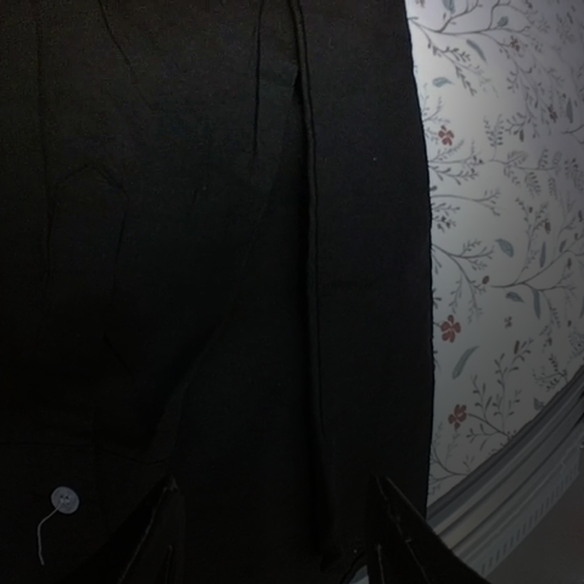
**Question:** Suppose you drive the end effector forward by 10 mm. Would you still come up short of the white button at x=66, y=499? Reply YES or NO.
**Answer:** YES.

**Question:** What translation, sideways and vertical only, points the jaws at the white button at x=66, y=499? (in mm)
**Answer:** 83 mm to the left; 47 mm down.

